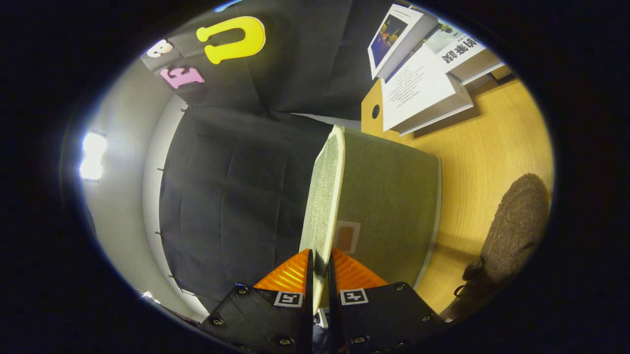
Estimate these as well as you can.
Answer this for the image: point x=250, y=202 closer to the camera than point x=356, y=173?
no
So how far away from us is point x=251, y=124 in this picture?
947 mm
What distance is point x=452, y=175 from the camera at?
173 mm
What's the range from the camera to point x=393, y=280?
165 mm
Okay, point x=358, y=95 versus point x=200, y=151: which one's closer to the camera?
point x=358, y=95
